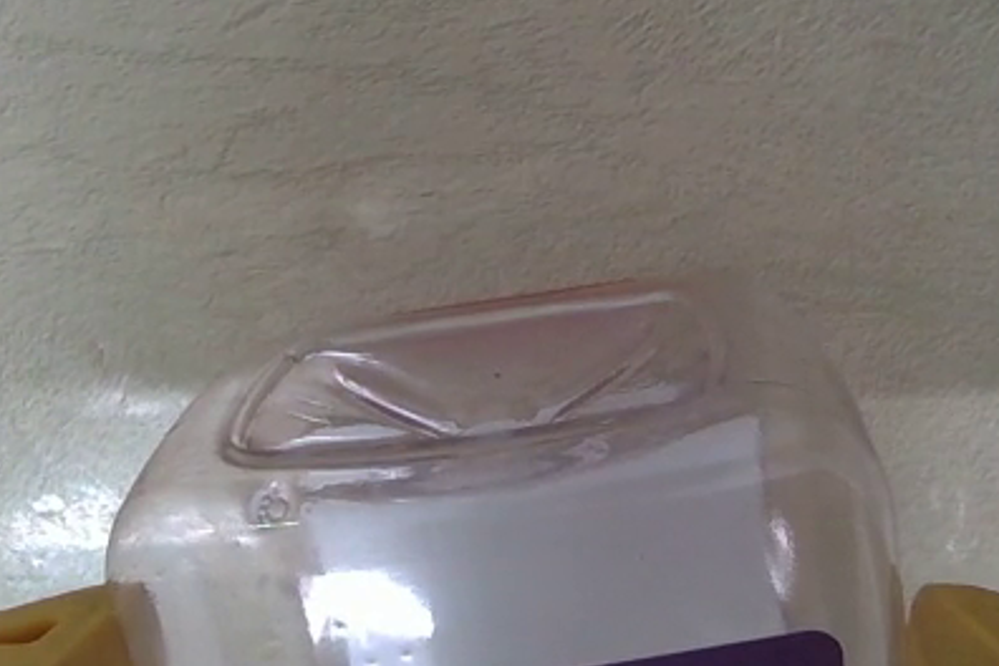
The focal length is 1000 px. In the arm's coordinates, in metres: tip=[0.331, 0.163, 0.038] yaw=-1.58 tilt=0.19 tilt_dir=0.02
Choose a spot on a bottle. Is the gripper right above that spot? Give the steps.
Bottle: at (508, 591)
Going straight down, the gripper lands at: (533, 629)
Gap right in the picture ≈ -0.002 m
Gap up in the picture ≈ 0.014 m
Picture right, in the arm's axes = (cos(yaw), sin(yaw)) = (cos(-1.58), sin(-1.58)) = (-0.009, -1.000)
Picture up, in the arm's axes = (-sin(yaw), cos(yaw)) = (1.000, -0.009)
Move = gap right × picture right + gap up × picture up = -0.002 × (-0.009, -1.000) + 0.014 × (1.000, -0.009) = (0.014, 0.002) m
Goal = tip + move = (0.331, 0.163) + (0.014, 0.002) = (0.345, 0.165) m
Distance to move = √(0.014² + 0.002²) = 0.014 m
Lined up (within 0.02 m)? 0.014 < 0.02, so yes
